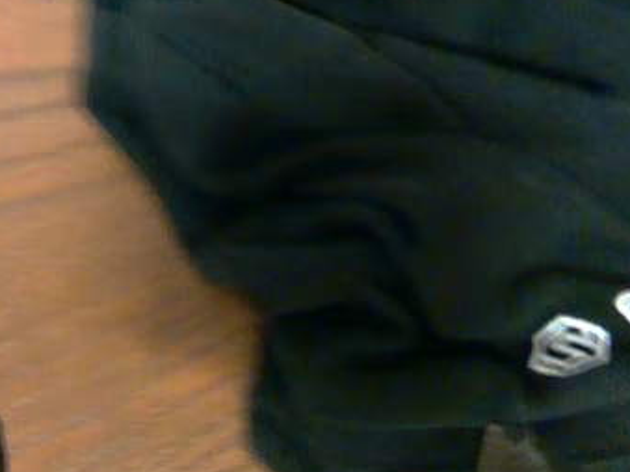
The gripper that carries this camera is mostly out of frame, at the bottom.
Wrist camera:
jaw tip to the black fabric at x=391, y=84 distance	138 mm
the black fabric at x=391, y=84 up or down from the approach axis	up
